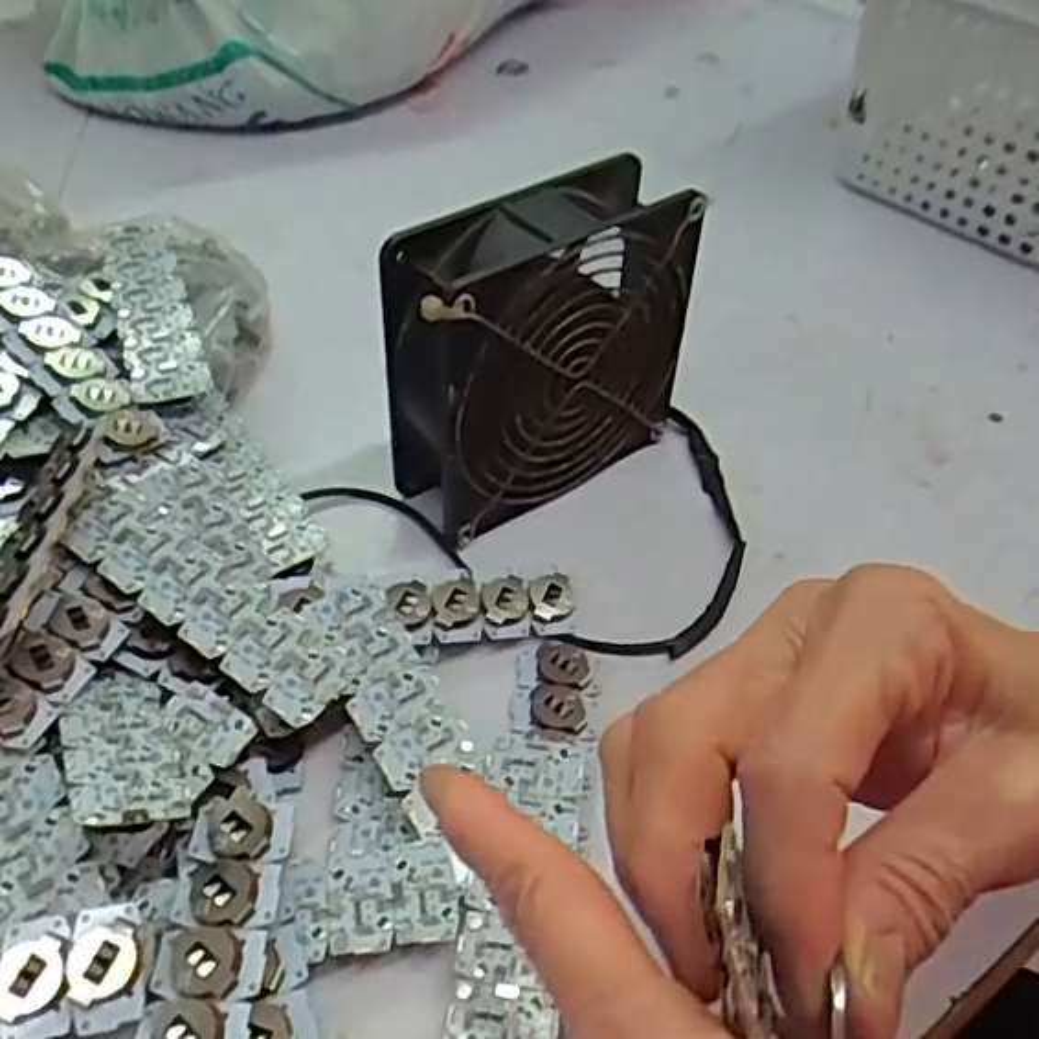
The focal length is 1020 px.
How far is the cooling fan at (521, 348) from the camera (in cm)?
38.6
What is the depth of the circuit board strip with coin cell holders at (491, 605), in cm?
36.5
